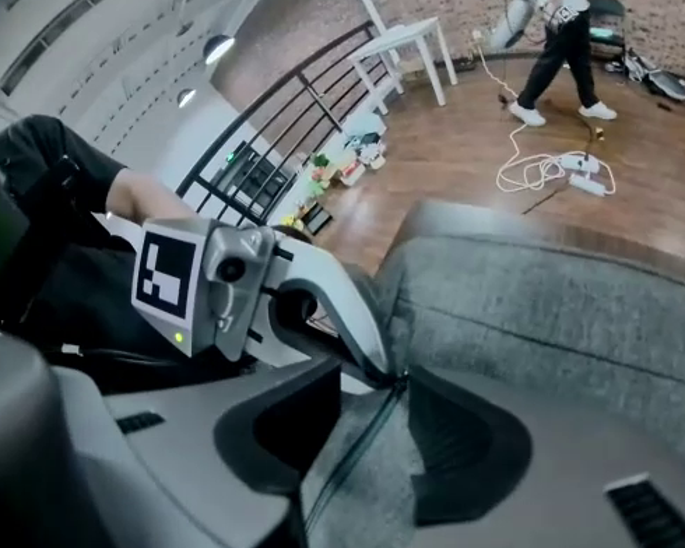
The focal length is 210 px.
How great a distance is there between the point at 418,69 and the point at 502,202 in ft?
8.037

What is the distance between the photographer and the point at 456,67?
1674 mm

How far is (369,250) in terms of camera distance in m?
1.415

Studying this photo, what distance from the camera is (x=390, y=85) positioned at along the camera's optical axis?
214.0cm

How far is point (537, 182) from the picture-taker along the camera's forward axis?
0.849 meters

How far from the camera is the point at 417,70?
194.5 centimetres

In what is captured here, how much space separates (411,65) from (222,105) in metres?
6.149

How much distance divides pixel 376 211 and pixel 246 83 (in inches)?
215.78

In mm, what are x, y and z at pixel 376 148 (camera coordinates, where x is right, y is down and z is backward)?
(264, -1055, -1584)

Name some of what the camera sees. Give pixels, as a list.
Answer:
- zipper [351,449]

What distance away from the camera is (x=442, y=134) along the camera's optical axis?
4.709ft

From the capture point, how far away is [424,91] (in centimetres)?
187.1

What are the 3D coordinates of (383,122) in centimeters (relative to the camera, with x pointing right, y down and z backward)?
(41.7, -170.5, -199.8)

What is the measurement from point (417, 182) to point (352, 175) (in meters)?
0.616

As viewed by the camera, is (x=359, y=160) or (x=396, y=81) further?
(x=396, y=81)

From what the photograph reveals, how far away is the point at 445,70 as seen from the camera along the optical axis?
186.5 centimetres

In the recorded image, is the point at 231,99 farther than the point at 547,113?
Yes
